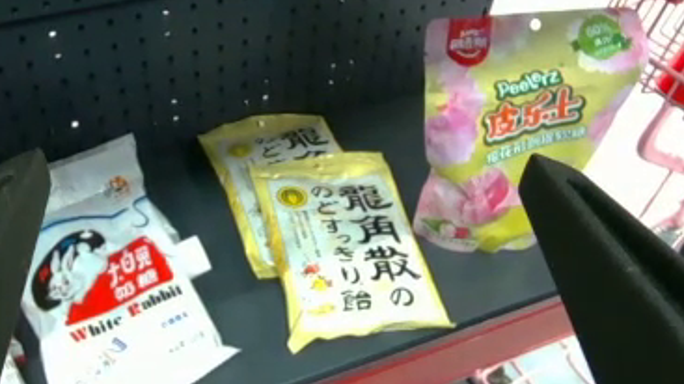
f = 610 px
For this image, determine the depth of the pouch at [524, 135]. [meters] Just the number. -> 0.515
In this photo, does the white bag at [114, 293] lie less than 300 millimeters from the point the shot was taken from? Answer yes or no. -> No.
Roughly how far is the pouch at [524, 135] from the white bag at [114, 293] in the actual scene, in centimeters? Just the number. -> 34.4
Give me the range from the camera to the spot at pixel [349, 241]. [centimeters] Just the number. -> 52.6
